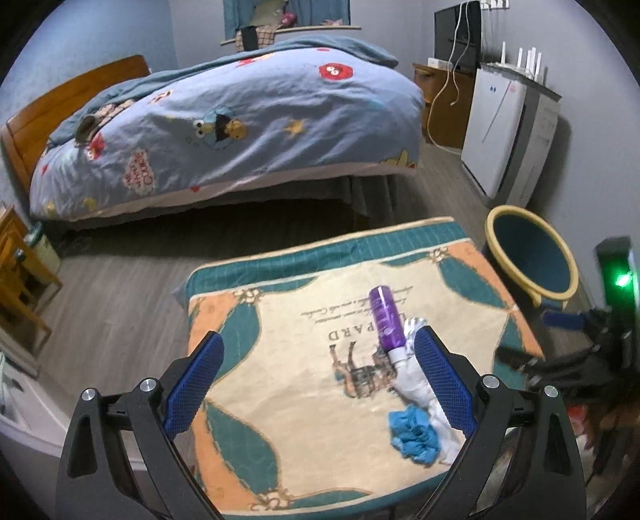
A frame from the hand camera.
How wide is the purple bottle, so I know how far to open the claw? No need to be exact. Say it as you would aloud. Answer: Three centimetres
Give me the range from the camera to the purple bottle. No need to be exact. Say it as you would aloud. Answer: Thirty centimetres
